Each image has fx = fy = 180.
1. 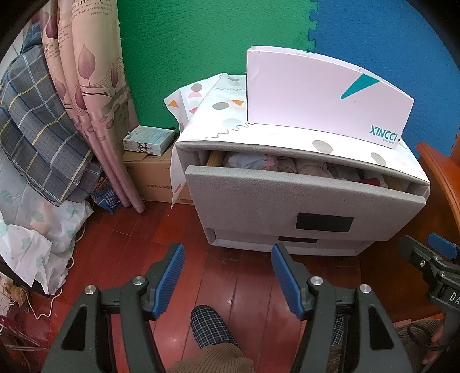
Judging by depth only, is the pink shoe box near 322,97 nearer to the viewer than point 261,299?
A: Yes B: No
A

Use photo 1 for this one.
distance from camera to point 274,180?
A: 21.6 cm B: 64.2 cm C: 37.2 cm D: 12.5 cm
A

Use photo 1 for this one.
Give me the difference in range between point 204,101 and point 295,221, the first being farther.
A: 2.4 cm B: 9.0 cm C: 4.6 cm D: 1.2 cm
C

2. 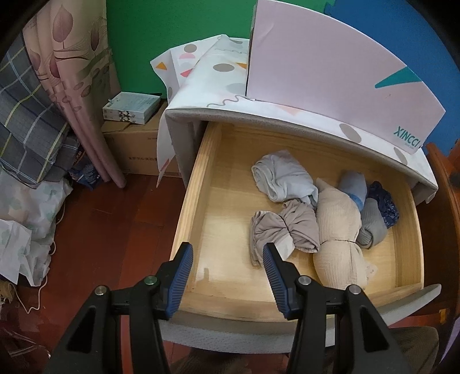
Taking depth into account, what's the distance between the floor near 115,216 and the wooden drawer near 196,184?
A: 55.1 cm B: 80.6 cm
A

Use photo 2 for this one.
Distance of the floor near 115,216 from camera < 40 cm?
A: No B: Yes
A

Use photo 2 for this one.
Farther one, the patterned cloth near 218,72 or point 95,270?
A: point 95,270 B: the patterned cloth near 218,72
A

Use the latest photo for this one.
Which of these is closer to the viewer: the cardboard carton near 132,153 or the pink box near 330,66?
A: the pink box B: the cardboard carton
A

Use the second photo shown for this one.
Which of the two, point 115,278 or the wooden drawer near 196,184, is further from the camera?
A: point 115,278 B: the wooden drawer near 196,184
A

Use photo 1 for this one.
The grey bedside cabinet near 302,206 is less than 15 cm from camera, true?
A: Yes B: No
B

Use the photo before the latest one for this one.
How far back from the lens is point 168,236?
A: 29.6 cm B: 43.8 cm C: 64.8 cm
C

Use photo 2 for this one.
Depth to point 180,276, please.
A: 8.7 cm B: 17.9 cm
A

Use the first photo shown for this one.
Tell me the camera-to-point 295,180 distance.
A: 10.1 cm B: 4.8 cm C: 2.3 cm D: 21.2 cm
D

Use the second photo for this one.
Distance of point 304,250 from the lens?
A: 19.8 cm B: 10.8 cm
A

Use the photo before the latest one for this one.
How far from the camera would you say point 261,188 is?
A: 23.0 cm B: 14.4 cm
A

